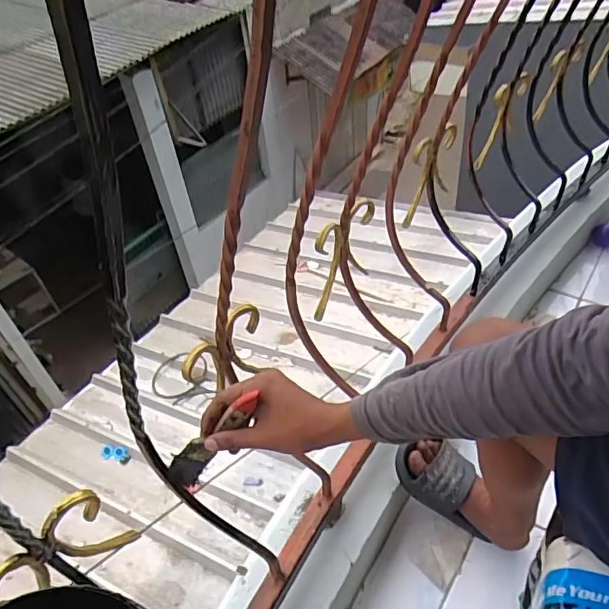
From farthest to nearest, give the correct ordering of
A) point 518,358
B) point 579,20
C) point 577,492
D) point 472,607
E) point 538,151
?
1. point 538,151
2. point 579,20
3. point 472,607
4. point 577,492
5. point 518,358

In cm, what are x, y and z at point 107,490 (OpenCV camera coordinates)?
(-83.3, 80.6, 226.1)

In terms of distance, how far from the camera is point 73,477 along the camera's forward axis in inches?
94.37

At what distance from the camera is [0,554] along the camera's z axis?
2.217 meters

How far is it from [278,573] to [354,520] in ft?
0.548

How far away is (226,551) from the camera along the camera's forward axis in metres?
1.930

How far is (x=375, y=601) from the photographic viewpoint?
0.774 metres

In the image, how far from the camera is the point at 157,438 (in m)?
2.419

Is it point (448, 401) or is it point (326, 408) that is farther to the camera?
point (326, 408)

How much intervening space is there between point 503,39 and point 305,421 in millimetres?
706

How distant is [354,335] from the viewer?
2.653 metres

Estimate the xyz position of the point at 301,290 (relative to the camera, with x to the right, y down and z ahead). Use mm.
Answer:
(-9, -62, 2991)

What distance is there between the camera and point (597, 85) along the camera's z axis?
1.438 meters

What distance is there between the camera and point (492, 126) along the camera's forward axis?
1077 millimetres

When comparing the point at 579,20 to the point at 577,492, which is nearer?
the point at 577,492

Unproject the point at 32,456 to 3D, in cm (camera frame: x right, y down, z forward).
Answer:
(-123.2, 70.9, 246.6)

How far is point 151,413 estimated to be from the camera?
2480 millimetres

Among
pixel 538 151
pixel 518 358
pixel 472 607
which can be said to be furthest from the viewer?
pixel 538 151

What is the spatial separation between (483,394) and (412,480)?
430 mm

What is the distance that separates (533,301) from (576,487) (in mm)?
811

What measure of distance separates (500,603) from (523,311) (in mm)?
652

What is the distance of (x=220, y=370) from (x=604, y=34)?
127.8 centimetres
